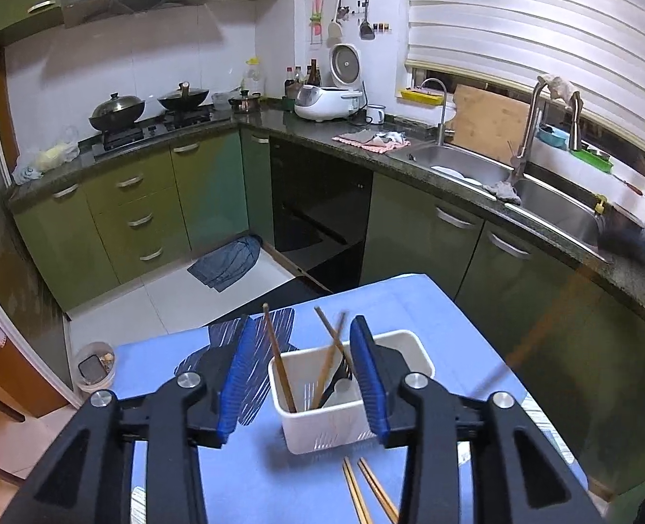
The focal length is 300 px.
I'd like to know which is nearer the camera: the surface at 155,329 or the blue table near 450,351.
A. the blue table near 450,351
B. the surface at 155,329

A

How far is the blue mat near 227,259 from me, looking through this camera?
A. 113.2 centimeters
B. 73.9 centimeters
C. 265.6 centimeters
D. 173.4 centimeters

D

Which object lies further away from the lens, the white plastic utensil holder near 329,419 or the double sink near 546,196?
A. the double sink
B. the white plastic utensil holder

A

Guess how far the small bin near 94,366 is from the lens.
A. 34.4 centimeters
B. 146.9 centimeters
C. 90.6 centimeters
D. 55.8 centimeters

C

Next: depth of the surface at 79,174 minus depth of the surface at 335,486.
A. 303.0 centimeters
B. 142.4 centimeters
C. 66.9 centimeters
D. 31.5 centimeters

C

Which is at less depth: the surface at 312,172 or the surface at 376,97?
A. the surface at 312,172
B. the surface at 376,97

A

